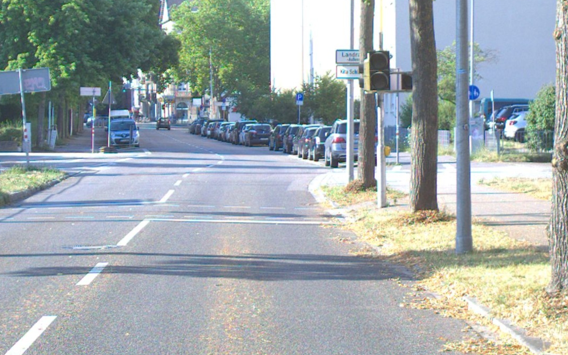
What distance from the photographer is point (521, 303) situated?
1496cm

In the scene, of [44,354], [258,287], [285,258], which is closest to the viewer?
[44,354]

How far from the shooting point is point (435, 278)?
62.7 feet

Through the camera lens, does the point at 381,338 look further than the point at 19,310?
No

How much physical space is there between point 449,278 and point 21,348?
264 inches

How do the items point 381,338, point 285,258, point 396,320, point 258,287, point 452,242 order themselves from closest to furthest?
point 381,338, point 396,320, point 258,287, point 285,258, point 452,242

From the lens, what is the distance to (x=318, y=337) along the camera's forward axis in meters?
13.6

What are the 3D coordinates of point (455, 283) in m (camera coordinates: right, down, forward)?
(1.68, 1.04, 17.93)

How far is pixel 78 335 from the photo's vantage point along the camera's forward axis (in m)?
13.5

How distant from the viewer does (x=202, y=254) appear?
22.0 meters

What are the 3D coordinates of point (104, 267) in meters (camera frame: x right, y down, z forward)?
(-1.96, 0.98, 19.87)

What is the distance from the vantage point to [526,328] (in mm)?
13752

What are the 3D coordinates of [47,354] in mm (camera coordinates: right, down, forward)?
(-1593, 1182, 12271)

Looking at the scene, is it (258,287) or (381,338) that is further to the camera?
(258,287)

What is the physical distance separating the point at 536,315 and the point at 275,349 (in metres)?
2.36

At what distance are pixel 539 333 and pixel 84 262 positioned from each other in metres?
8.55

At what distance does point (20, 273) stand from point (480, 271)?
4.84 metres

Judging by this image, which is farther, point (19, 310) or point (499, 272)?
point (499, 272)

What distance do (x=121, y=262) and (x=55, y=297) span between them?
13.6ft

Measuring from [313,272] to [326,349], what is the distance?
6.96 m

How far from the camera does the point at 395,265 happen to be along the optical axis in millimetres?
20978

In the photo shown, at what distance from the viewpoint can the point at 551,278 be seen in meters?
17.3

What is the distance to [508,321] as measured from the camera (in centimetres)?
1433
